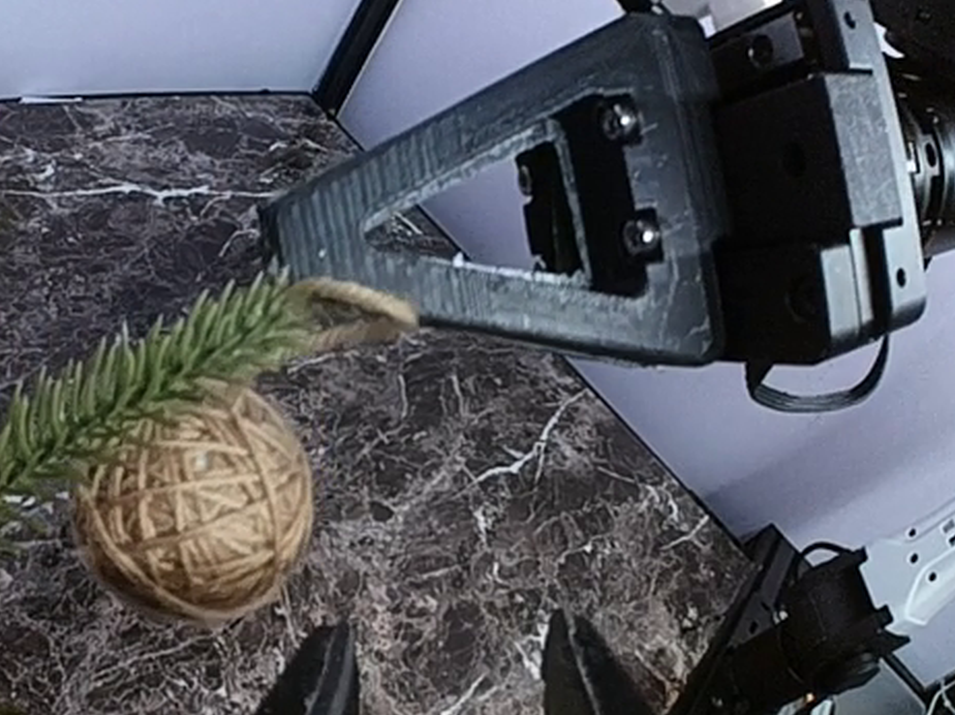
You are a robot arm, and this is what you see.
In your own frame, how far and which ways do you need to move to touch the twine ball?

0.042m left, 0.006m up and 0.018m forward.

